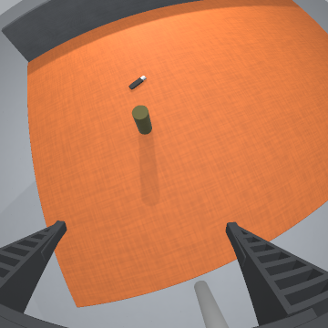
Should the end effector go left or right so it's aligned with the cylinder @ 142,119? Left.
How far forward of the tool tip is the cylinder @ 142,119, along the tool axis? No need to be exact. 0.29 m.
